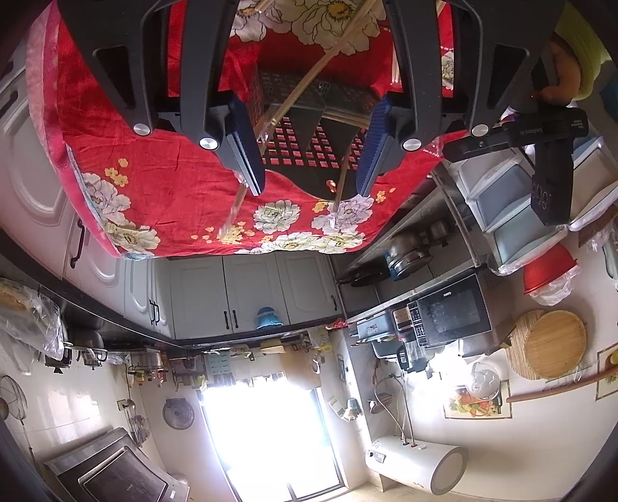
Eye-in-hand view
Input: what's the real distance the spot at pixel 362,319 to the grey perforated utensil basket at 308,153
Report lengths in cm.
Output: Roughly 159 cm
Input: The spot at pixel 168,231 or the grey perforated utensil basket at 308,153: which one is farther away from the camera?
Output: The spot at pixel 168,231
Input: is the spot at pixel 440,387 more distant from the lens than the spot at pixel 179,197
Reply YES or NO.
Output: YES
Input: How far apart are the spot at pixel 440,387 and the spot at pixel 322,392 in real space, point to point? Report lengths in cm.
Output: Roughly 112 cm
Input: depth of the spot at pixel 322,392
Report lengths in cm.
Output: Roughly 196 cm
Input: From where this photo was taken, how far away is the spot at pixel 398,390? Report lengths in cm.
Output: Roughly 167 cm
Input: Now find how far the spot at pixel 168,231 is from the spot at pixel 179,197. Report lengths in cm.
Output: Roughly 12 cm
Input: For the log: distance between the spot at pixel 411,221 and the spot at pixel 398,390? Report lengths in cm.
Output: Roughly 148 cm
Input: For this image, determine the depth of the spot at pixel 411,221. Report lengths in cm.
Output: Roughly 115 cm
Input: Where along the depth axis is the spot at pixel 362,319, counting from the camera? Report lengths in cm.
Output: Roughly 167 cm
